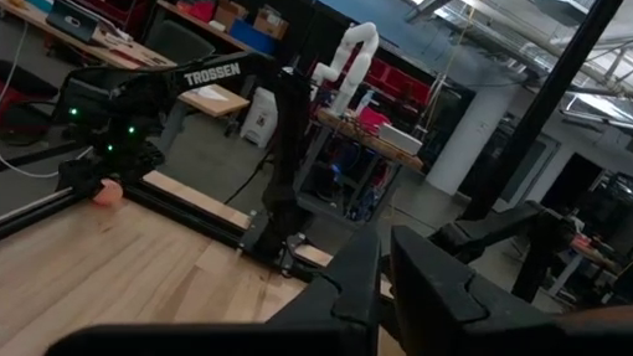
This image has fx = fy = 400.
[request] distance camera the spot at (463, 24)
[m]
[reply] 4.7 m
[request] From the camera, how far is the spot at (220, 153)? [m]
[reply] 3.9 m
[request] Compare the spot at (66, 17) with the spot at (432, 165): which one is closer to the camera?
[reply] the spot at (66, 17)
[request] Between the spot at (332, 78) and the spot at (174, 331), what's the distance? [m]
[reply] 2.6 m
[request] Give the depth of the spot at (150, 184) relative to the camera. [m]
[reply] 0.9 m
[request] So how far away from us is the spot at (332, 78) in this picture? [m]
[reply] 2.5 m
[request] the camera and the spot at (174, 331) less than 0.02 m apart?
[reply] no
